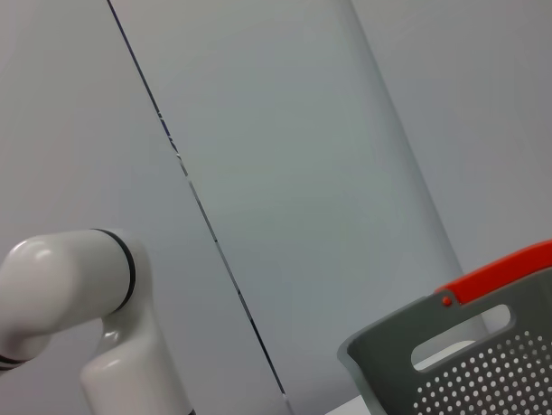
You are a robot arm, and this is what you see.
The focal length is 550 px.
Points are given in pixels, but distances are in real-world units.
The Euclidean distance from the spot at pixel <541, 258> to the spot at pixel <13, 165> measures 0.67 m.
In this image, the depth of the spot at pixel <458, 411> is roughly 0.52 m.
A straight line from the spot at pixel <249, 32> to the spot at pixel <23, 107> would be 0.34 m long.
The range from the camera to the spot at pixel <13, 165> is 0.77 m.
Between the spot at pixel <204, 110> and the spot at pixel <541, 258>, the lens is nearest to the spot at pixel <541, 258>.
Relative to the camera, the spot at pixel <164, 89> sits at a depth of 0.80 m.
